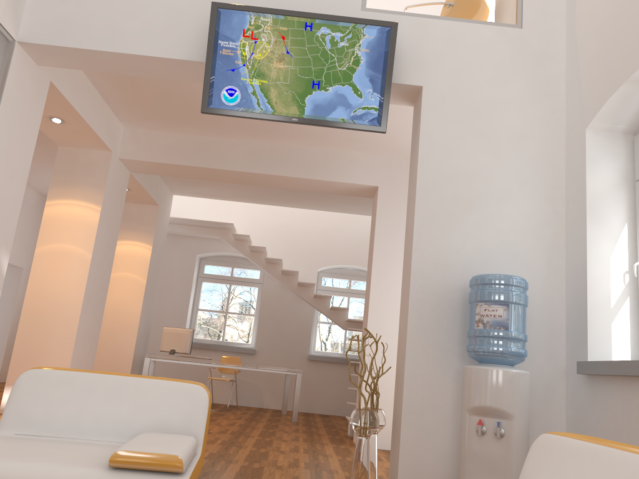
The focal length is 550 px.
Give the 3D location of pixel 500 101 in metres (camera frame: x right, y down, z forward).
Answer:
(1.40, -1.07, 4.29)

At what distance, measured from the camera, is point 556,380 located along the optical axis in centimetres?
383

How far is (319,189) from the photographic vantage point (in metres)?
7.03

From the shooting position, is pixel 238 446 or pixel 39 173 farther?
pixel 39 173

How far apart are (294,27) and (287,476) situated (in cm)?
329

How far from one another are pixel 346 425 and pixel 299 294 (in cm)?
241

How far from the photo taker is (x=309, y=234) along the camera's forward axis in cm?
1058

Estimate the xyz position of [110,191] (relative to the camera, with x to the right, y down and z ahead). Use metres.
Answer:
(-2.46, -0.57, 6.52)

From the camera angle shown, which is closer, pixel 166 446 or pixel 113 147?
pixel 166 446

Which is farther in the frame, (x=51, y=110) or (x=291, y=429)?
(x=291, y=429)

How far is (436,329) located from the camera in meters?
3.88

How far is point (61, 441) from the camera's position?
245 cm

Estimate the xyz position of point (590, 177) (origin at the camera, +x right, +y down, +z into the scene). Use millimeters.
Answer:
(1881, -432, 3848)

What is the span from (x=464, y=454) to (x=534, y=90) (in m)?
2.76

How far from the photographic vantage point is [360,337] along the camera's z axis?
12.3 m

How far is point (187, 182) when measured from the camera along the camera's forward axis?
8.63 m

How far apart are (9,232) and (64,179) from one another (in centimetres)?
205

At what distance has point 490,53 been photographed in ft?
14.4

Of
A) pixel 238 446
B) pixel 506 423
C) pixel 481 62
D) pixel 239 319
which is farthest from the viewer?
pixel 239 319

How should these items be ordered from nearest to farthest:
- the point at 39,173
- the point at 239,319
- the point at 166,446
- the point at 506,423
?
the point at 166,446 → the point at 506,423 → the point at 39,173 → the point at 239,319

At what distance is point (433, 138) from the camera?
165 inches

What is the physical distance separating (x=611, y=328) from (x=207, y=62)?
11.0 feet

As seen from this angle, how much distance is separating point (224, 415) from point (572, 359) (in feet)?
17.9
